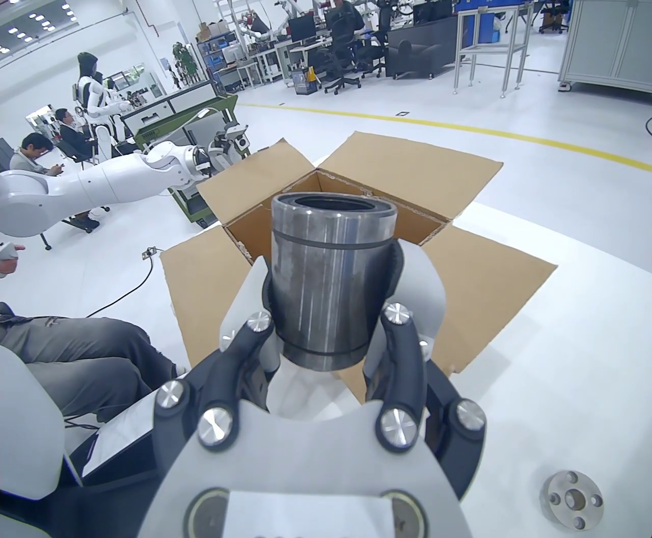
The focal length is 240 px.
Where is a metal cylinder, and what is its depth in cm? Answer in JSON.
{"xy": [331, 243], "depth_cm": 8.0}
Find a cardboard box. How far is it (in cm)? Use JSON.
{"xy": [487, 279], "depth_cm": 23.7}
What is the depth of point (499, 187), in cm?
152.1
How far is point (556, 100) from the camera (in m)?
2.12
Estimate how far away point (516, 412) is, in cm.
28.6
